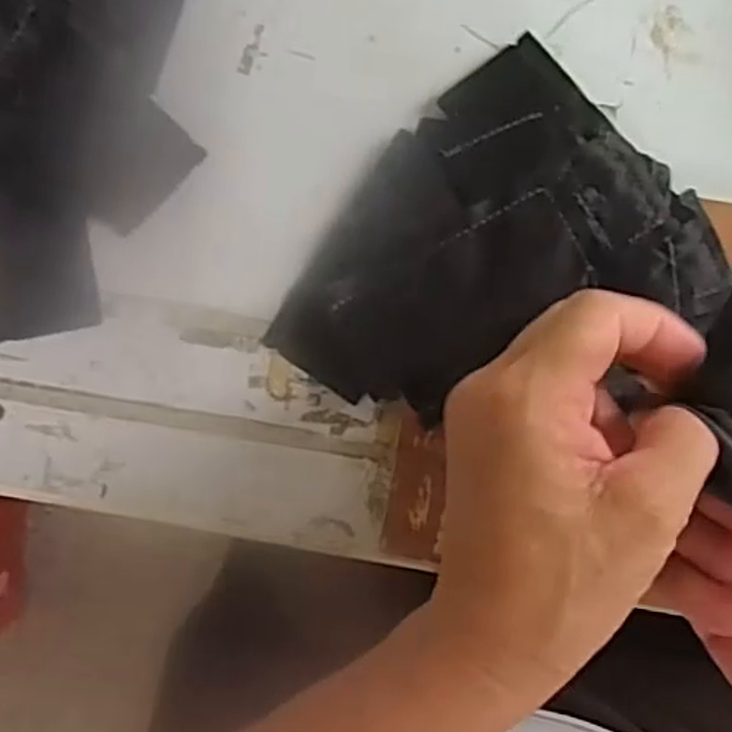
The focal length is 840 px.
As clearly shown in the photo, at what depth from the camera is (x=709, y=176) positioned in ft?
1.212

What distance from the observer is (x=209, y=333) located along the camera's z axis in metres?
0.395

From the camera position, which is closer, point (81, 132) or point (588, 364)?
point (588, 364)

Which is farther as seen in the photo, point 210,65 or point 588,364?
point 210,65

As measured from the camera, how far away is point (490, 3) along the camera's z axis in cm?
39.5

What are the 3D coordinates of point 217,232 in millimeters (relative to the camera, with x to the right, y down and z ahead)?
(-67, -62, 401)

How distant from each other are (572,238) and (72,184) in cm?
22.8

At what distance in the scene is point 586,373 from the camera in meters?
0.216

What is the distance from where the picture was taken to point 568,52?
0.387 metres

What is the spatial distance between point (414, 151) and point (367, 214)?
0.036 meters

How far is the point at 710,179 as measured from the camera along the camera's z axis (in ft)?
1.210

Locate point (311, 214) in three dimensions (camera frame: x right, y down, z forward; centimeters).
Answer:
(-2.3, -7.1, 40.0)

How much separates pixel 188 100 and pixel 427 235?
135 mm

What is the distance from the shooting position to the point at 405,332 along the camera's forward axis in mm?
361

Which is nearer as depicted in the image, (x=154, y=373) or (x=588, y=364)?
(x=588, y=364)

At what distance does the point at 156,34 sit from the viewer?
40.6cm

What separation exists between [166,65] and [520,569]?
0.304 meters

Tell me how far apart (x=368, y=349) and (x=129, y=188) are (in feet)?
0.450

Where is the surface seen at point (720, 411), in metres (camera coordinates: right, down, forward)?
(0.103, 0.013, 0.231)

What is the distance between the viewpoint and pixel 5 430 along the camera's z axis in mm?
405

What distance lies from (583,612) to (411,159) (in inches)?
9.07
